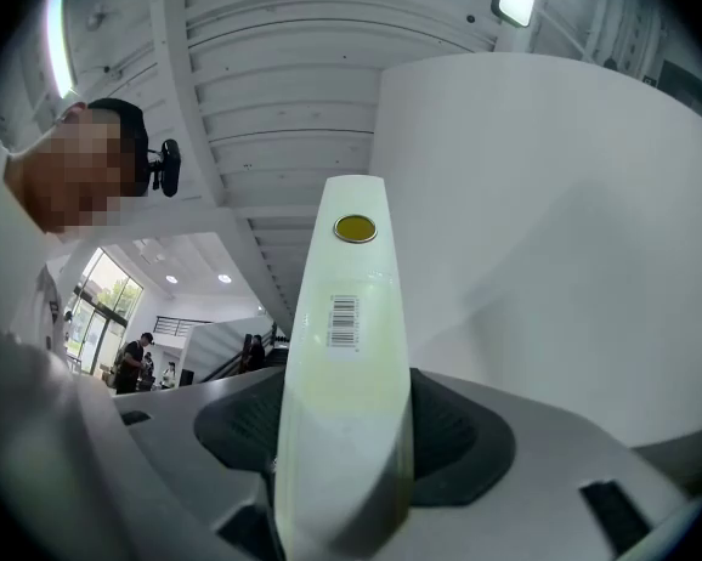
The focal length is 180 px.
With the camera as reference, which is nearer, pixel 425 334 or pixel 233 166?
pixel 425 334

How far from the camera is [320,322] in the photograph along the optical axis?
0.093 meters

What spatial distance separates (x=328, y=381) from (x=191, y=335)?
12.528 ft

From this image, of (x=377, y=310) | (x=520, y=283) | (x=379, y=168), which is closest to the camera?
(x=377, y=310)

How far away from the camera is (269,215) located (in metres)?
1.419

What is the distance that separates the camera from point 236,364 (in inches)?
155.73

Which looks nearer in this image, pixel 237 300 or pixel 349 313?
pixel 349 313

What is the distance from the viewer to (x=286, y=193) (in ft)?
4.788

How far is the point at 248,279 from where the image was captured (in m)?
2.131

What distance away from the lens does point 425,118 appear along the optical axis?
0.386 metres

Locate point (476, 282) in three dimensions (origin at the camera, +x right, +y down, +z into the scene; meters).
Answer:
(0.209, 0.003, 0.269)

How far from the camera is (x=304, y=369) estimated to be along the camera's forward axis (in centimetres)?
8.2

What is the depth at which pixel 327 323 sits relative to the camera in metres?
0.093

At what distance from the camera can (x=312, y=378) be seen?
80mm

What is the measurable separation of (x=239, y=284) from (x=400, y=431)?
26.829 ft

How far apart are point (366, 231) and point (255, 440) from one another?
12.6 centimetres

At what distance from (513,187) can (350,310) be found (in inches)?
10.72

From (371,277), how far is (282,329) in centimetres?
394.7

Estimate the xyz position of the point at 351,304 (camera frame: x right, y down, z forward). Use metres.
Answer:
(0.000, 0.013, 0.097)

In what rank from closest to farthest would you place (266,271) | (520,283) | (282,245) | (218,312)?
(520,283) → (282,245) → (266,271) → (218,312)

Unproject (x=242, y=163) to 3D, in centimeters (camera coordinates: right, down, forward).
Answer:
(-87.4, -94.0, 120.1)

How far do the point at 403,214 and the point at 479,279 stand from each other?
16.51 inches

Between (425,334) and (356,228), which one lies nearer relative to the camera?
(356,228)
